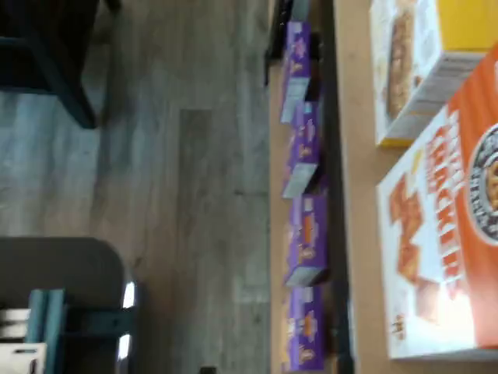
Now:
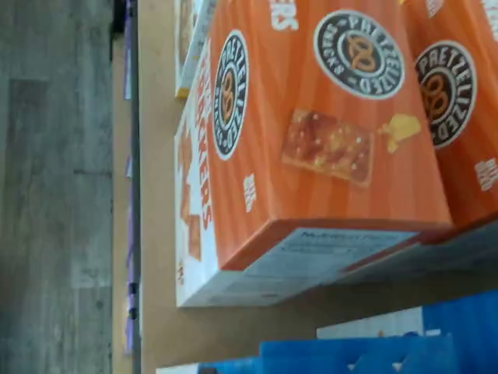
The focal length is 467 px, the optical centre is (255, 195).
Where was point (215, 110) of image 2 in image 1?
[473, 189]
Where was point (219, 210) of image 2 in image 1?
[480, 291]
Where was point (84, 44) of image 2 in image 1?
[242, 73]
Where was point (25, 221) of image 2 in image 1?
[193, 239]
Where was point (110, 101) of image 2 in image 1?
[266, 126]
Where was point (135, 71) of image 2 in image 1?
[334, 121]
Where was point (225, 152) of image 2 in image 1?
[493, 237]
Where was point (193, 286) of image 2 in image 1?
[424, 348]
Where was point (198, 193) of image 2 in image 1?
[437, 261]
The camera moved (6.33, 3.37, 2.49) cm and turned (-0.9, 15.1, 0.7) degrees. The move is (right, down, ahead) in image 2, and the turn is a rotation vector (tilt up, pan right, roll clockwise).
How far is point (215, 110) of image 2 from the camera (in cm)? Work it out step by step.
Same point in image 1: (473, 189)
Lens distortion: small
Corrected for the turn = (473, 189) rotated by (0.9, -15.1, -0.7) degrees = (337, 181)
Disparity in x = 337 - 215 = 122 px
Pixels from centre = 337 - 255 = 82 px
Depth = (focal length * move right - pixels from centre * move ahead) / disparity = (467 * 6.33 - 82 * 2.49) / 122 = (2956.11 - 204.18) / 122 = 2751.93 / 122 = 22.6 cm
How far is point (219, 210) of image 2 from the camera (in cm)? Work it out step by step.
Same point in image 1: (480, 291)
Lens distortion: small
Corrected for the turn = (480, 291) rotated by (0.9, -15.1, -0.7) degrees = (343, 274)
Disparity in x = 343 - 219 = 124 px
Pixels from centre = 343 - 255 = 88 px
Depth = (focal length * move right - pixels from centre * move ahead) / disparity = (467 * 6.33 - 88 * 2.49) / 124 = (2956.11 - 219.12) / 124 = 2736.99 / 124 = 22.1 cm
